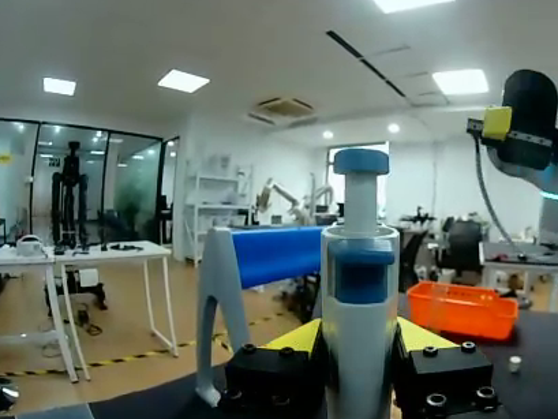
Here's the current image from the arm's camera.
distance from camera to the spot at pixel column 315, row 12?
about 2.0 meters

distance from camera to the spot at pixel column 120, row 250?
about 1.6 meters

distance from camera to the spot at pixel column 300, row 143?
about 6.4 meters

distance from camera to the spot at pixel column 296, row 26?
about 2.3 meters

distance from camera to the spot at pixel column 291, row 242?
about 0.4 meters

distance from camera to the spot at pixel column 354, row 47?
about 2.5 meters

